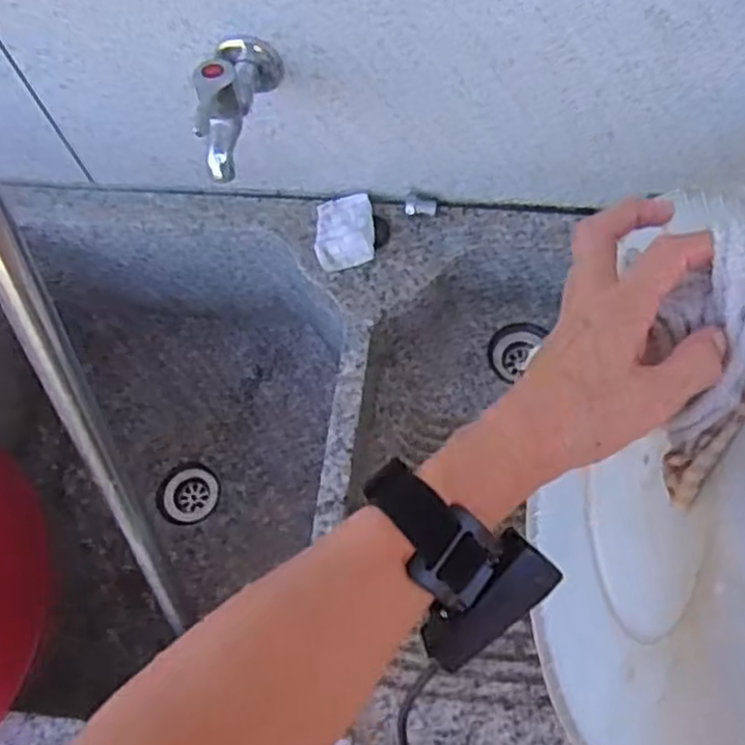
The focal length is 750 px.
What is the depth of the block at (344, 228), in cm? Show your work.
Edges: (344, 196), (344, 270)
Real span: about 6.9 cm
Span in pixels = 270 - 196 = 74 px
Distance = focal length * real span / span in pixels = 750 * 6.9 / 74 = 69.9 cm
